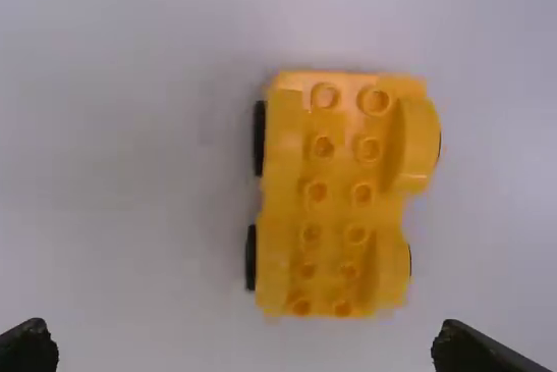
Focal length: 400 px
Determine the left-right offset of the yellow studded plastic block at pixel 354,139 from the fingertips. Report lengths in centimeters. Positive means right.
3.7
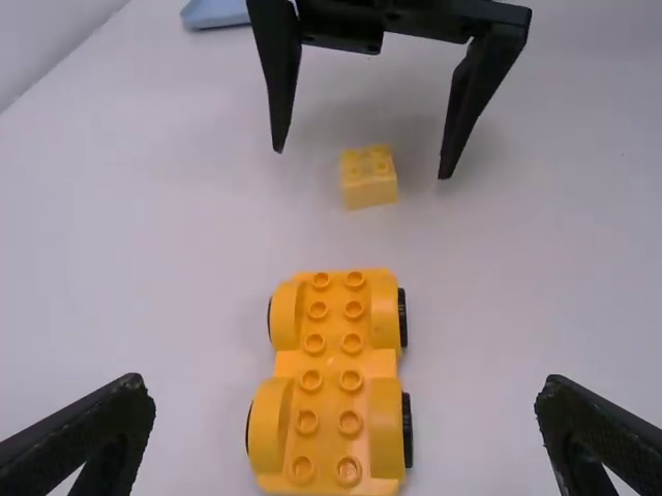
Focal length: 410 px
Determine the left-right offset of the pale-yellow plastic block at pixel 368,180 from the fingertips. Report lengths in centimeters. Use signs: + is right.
1.6
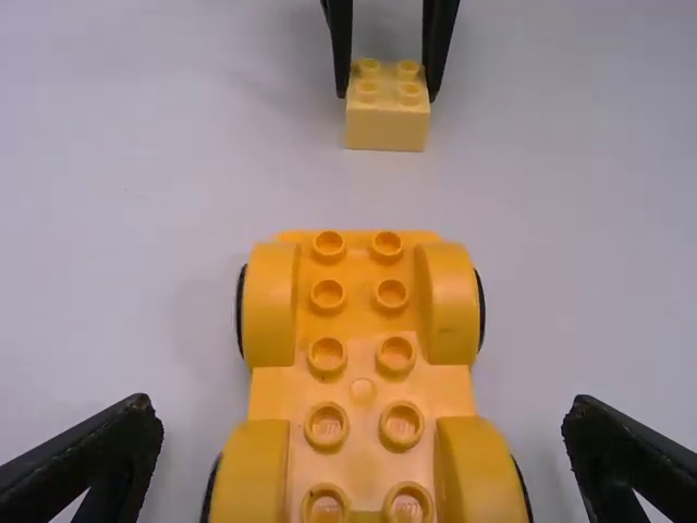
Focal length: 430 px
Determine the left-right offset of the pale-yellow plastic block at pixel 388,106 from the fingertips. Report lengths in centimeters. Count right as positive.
1.1
